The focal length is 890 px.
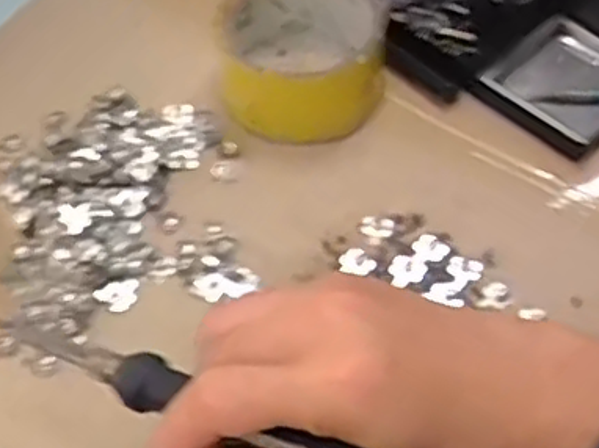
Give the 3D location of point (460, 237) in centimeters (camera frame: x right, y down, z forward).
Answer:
(7.8, 0.7, 43.1)

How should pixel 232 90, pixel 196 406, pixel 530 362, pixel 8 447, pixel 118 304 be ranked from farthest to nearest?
pixel 232 90 > pixel 118 304 > pixel 8 447 > pixel 530 362 > pixel 196 406

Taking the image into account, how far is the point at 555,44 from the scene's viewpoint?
1.608 ft

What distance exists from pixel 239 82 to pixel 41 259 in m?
0.13

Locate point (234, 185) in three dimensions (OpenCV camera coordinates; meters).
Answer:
(-0.033, -0.020, 0.452)

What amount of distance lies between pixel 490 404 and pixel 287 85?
196mm

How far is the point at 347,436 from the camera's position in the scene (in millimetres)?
296

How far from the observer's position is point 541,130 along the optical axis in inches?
18.03

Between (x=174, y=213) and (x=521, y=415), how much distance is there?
0.20 metres

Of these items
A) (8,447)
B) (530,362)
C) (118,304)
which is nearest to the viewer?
(530,362)

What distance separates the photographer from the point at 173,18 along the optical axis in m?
0.55

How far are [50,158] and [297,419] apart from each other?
238 millimetres

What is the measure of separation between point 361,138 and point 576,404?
0.19 m

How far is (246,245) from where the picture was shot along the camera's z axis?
43.2 cm

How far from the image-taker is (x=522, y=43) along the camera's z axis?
47.6 centimetres

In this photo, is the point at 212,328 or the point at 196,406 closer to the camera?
the point at 196,406

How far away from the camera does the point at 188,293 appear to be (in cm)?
41.9

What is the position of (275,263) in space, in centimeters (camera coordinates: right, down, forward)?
(-1.2, 1.9, 42.9)

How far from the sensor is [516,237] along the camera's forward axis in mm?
428

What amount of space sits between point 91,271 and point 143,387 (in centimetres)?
10.9

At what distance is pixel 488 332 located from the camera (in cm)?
34.0

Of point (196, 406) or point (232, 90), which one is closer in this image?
point (196, 406)

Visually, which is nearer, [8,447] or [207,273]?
[8,447]
